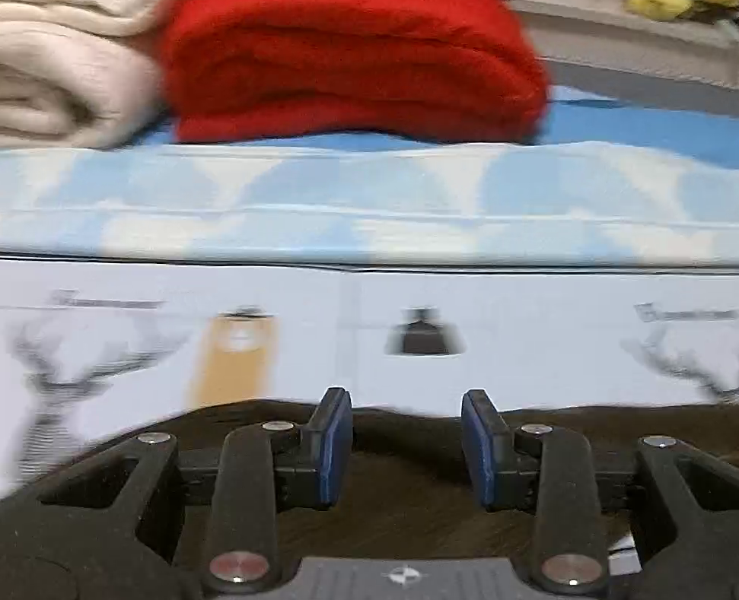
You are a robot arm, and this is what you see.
Input: i need the depth for the surface at x=58, y=446
Output: about 40.7 centimetres
Input: For the log: distance between the surface at x=158, y=30 and the surface at x=287, y=13?
Output: about 24.9 centimetres
Input: How much further from the camera does the surface at x=158, y=30 appear to be than the surface at x=222, y=277?
Output: about 19.2 centimetres
Input: Judging from the image, how far is the surface at x=543, y=42 from the surface at x=58, y=446?
Output: about 126.0 centimetres
Input: Compare the depth of the surface at x=689, y=10 and the surface at x=287, y=13. Which is farther?
Output: the surface at x=689, y=10
Input: I need to know if the surface at x=403, y=57 is closer than 50 centimetres to the camera. Write 1 for yes and 0 for no.
Output: 0
